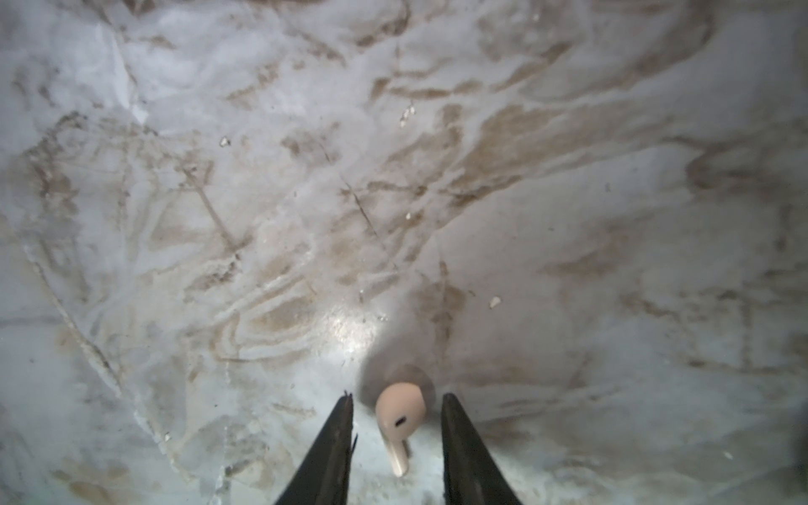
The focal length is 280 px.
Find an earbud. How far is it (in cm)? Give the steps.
Location: (400, 404)
Opposite edges: (381, 435), (422, 422)
Span in the image = sqrt((422 - 381)**2 + (435 - 422)**2) = 43 px
Physical span ~ 1.4 cm
Depth = focal length * physical span / span in the image = 280 * 1.4 / 43 = 9.1 cm
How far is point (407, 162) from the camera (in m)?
0.086
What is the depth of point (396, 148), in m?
0.086
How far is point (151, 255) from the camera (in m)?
0.113
